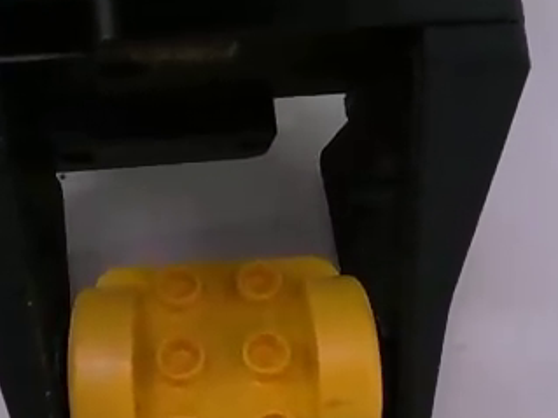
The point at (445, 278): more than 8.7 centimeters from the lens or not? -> yes
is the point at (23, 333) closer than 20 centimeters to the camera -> yes
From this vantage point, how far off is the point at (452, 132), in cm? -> Around 11.6 centimeters.
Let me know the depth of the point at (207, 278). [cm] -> That's 13.1 centimeters.
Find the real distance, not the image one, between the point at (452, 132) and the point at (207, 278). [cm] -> About 5.1 centimeters, straight-line.
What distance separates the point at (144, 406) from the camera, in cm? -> That's 11.6 centimeters.
